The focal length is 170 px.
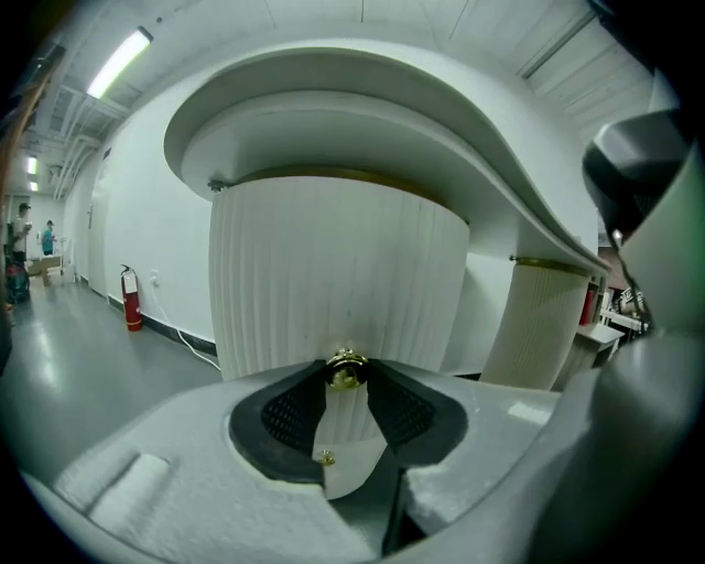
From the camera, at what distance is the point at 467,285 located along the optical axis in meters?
0.662

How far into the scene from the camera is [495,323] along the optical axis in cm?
70.6

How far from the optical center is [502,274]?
2.146ft

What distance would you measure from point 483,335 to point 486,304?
0.178 metres

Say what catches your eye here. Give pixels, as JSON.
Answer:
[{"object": "plain white wall", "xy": [144, 219]}]

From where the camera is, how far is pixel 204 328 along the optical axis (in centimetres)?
77.6

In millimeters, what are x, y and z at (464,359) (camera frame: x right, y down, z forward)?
(602, 425, 746)

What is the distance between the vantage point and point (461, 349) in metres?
0.731

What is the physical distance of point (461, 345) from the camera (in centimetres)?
72.5

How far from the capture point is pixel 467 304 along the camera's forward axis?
67.9cm

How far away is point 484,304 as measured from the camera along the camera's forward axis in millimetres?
680

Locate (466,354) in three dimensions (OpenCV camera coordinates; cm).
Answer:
(60.6, 39.1, 73.9)
